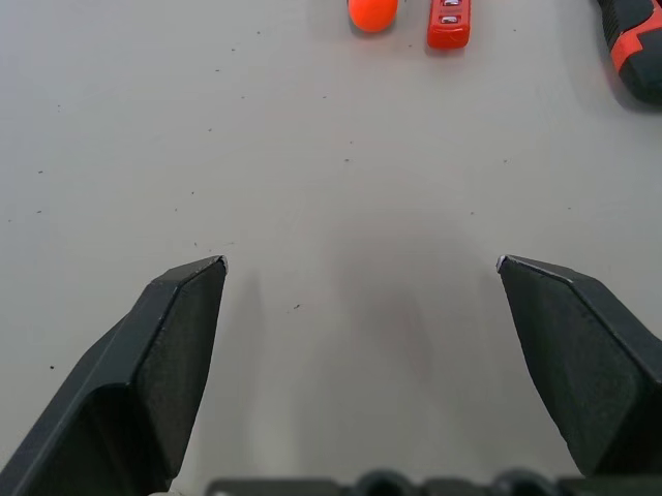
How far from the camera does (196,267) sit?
0.295 ft

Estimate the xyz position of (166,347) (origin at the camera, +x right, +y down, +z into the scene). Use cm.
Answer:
(-2.7, 1.6, 6.6)

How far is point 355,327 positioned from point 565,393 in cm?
5.8

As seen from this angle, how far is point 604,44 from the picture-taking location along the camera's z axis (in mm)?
160

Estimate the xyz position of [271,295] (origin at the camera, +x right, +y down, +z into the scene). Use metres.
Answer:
(-0.018, 0.015, 0.129)

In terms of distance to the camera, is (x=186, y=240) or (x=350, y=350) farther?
(x=186, y=240)

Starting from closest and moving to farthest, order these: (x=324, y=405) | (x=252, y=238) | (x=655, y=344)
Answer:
(x=655, y=344), (x=324, y=405), (x=252, y=238)

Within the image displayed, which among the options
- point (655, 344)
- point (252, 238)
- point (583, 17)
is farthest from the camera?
point (583, 17)

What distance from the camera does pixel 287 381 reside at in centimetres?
11.6

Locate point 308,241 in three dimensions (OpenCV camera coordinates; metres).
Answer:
(-0.007, -0.002, 0.136)

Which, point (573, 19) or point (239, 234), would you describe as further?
point (573, 19)

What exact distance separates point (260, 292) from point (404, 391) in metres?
0.053

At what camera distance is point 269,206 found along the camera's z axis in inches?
5.70

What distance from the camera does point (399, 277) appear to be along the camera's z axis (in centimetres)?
12.5

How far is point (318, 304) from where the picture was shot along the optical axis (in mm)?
126

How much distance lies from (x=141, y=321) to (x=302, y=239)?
7.5 cm

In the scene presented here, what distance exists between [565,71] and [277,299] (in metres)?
0.139

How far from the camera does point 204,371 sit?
8.6 cm

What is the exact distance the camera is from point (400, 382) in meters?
0.111

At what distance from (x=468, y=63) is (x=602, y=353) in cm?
13.6

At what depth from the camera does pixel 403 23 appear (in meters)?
0.183
